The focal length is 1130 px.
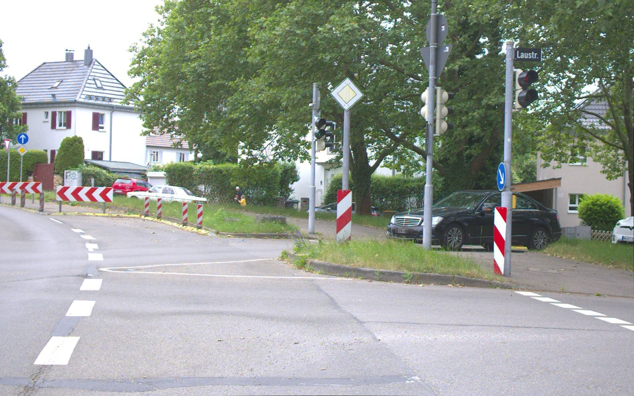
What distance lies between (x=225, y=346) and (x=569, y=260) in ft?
43.4

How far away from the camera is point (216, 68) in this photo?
43.7m

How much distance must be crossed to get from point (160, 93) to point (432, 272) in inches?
1199

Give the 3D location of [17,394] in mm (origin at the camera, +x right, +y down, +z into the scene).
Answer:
(-2034, 1360, 7729)

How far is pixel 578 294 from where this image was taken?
1569 cm

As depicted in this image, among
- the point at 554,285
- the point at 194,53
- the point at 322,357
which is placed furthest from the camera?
the point at 194,53

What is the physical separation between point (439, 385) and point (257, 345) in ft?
7.35

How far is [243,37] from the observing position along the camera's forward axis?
40.3 meters

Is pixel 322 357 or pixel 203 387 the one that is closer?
pixel 203 387

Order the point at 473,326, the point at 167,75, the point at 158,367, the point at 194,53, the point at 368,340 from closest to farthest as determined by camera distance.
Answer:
the point at 158,367
the point at 368,340
the point at 473,326
the point at 194,53
the point at 167,75

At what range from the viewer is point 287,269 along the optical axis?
18.0 meters

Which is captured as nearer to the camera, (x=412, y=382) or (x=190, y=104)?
(x=412, y=382)

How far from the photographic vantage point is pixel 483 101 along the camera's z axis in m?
38.5

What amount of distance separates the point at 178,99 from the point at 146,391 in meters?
37.3

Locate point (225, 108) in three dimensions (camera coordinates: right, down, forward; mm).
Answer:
(-3488, -3305, 43998)

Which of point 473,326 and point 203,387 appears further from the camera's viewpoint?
point 473,326

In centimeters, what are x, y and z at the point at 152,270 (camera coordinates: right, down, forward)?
(-253, 119, 1766)

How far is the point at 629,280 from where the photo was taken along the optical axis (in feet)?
59.3

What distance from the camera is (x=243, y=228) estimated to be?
92.9 ft

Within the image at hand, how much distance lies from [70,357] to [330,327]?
290 centimetres

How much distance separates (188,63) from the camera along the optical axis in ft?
137

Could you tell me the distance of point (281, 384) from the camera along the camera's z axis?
8252mm

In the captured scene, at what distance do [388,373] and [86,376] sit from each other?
2295mm
